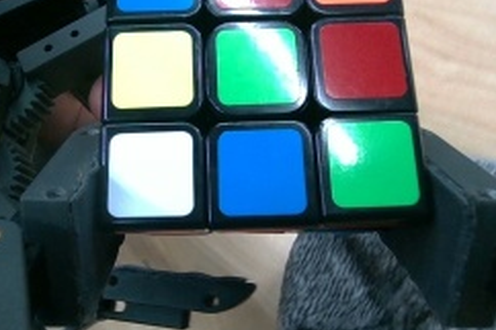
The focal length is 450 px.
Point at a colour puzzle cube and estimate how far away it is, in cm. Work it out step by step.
Position in the image: (259, 128)
Opposite edges: (105, 88), (411, 79)
Size in the image = √((411 − 105)² + (88 − 79)²) = 306 px
Actual size ≈ 5.6 cm
Depth = focal length × actual size ÷ size in the image = 450 × 5.6 ÷ 306 = 8.2 cm
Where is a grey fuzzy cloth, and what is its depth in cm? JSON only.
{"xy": [355, 318], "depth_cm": 17.1}
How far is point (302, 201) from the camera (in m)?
0.076
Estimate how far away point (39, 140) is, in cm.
16.4
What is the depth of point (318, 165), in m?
0.079
